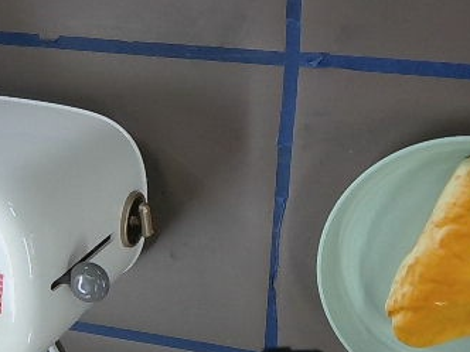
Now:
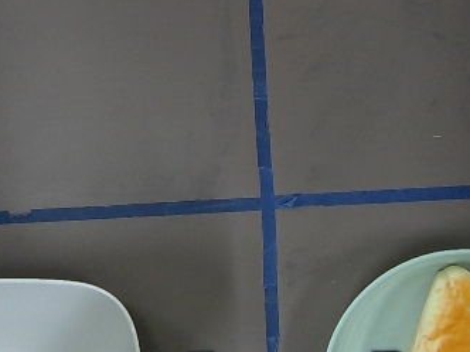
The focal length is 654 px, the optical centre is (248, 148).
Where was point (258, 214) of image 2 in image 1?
[280, 69]
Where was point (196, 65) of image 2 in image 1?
out of view
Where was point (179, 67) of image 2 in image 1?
out of view
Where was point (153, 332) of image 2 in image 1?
[165, 173]
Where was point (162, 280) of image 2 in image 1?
[177, 123]
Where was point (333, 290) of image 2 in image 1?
[349, 160]
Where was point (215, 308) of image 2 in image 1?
[227, 160]
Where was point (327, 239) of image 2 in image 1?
[350, 106]
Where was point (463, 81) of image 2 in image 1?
out of view
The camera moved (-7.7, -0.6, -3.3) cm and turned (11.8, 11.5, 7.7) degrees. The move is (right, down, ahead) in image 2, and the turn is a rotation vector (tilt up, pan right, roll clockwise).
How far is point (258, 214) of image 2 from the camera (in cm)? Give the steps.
In image 1: (280, 69)
Lens distortion: small
Without the rotation = (280, 69) rotated by (-11.8, -11.5, -7.7) degrees = (146, 209)
Parallax in x = 146 − 258 = -112 px
Pixels from centre = 146 − 248 = -102 px
Depth = (focal length × move right − pixels from centre × move ahead) / parallax = (654 × (-7.7) − (-102) × (-3.3)) / (-112) = (-5035.8 − 336.6) / (-112) = -5372.4 / (-112) = 48.0 cm
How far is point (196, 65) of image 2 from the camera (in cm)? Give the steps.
In image 1: out of view, so can't triangulate
Estimated depth ≈ 47.3 cm
